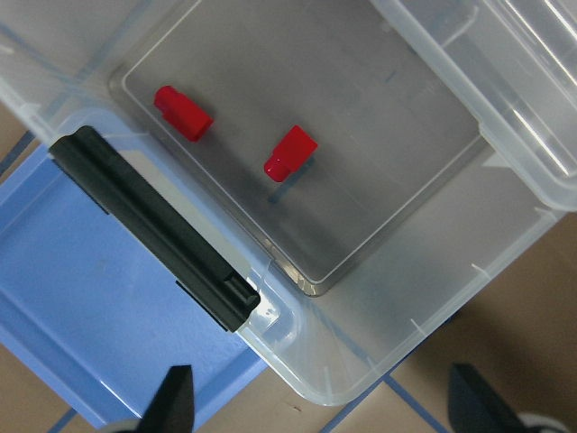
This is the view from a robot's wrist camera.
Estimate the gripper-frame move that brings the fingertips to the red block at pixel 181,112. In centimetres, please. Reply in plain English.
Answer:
The fingertips will meet the red block at pixel 181,112 after a gripper-frame move of 12.1 centimeters left, 13.5 centimeters up and 27.0 centimeters forward.
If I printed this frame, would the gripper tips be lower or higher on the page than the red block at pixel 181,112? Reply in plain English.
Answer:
The gripper tips are lower in the frame.
